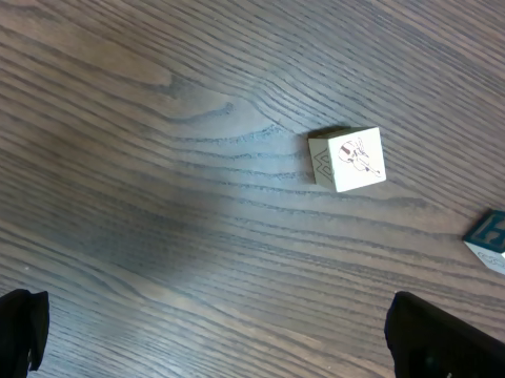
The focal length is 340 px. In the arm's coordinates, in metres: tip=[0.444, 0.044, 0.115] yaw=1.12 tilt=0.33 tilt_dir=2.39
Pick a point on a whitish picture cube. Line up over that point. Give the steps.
Whitish picture cube: pixel (346, 150)
Where the gripper would land: (183, 216)
Offset right in the picture ~ 0.089 m
Offset up in the picture ~ 0.043 m
Picture right, in the arm's axes = (cos(yaw), sin(yaw)) = (cos(1.12), sin(1.12)) = (0.436, 0.900)
Picture up, in the arm's axes = (-sin(yaw), cos(yaw)) = (-0.900, 0.436)
Move = offset right * picture right + offset up * picture up = 0.089 * (0.436, 0.900) + 0.043 * (-0.900, 0.436) = (0.000, 0.099) m
New position = tip + move = (0.444, 0.044) + (0.000, 0.099) = (0.444, 0.143) m
Distance to move = sqrt(0.000**2 + 0.099**2) = 0.099 m
Lined up already (within 0.02 m)? 0.099 >= 0.02, so no
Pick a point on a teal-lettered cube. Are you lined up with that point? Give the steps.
Teal-lettered cube: pixel (501, 239)
Where the gripper would land: (183, 216)
Offset right in the picture ~ 0.202 m
Offset up in the picture ~ -0.012 m
Picture right, in the arm's axes = (cos(yaw), sin(yaw)) = (cos(1.12), sin(1.12)) = (0.436, 0.900)
Picture up, in the arm's axes = (-sin(yaw), cos(yaw)) = (-0.900, 0.436)
Move = offset right * picture right + offset up * picture up = 0.202 * (0.436, 0.900) + (-0.012) * (-0.900, 0.436) = (0.099, 0.177) m
New position = tip + move = (0.444, 0.044) + (0.099, 0.177) = (0.543, 0.221) m
Distance to move = sqrt(0.099**2 + 0.177**2) = 0.203 m
Lined up (within 0.02 m)? 0.203 >= 0.02, so no
